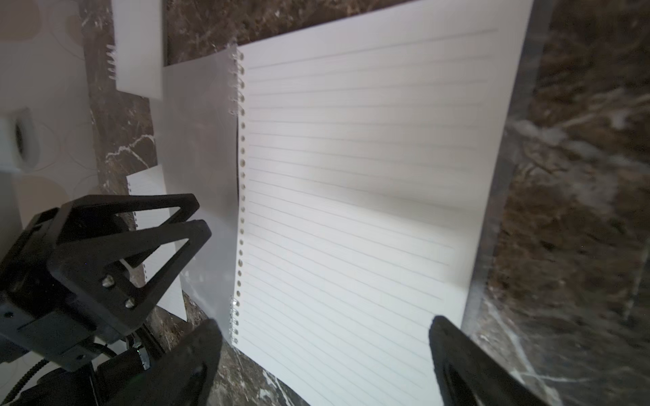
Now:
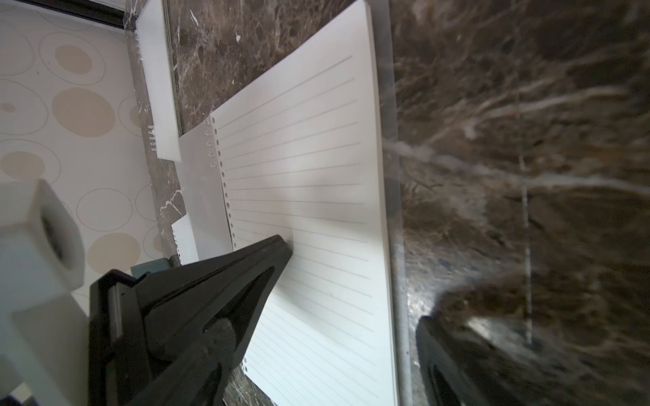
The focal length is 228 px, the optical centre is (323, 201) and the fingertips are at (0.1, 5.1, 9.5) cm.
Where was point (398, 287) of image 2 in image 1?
[481, 265]
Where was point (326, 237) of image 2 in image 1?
[395, 217]
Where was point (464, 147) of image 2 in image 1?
[606, 136]
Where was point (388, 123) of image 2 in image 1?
[515, 98]
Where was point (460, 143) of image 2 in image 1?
[603, 132]
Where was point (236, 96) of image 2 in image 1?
[290, 35]
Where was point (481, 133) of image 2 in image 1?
[631, 125]
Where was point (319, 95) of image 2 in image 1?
[434, 62]
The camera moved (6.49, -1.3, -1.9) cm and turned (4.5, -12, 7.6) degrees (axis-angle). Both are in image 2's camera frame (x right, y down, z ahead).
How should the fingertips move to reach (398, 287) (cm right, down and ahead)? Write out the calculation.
In image 1: (481, 265)
Lens distortion: small
Without the rotation = (481, 265) rotated by (-4.5, 12, -7.6) degrees = (582, 270)
Shift in x = 582 − 398 = 184 px
Pixels from centre = 582 − 323 = 259 px
Depth = (focal length × move right − pixels from centre × move ahead) / shift = (228 × 6.49 − 259 × (-1.9)) / 184 = (1479.72 − (-492.1)) / 184 = 1971.82 / 184 = 10.7 cm
Right of the camera ≈ 3.5 cm
Down from the camera ≈ 3.8 cm
From the fingertips = (right, down, depth) − fingertips = (3.5, 3.8, 10.7) − (0.1, 5.1, 9.5) = (3.4, -1.3, 1.2) cm
Between the fingers? no
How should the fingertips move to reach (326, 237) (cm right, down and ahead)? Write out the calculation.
In image 1: (395, 217)
Lens distortion: small
Without the rotation = (395, 217) rotated by (-4.5, 12, -7.6) degrees = (456, 223)
Shift in x = 456 − 326 = 130 px
Pixels from centre = 456 − 323 = 133 px
Depth = (focal length × move right − pixels from centre × move ahead) / shift = (228 × 6.49 − 133 × (-1.9)) / 130 = (1479.72 − (-252.7)) / 130 = 1732.42 / 130 = 13.3 cm
Right of the camera ≈ 0.2 cm
Down from the camera ≈ 1.9 cm
From the fingertips = (right, down, depth) − fingertips = (0.2, 1.9, 13.3) − (0.1, 5.1, 9.5) = (0.1, -3.2, 3.8) cm
Between the fingers? no
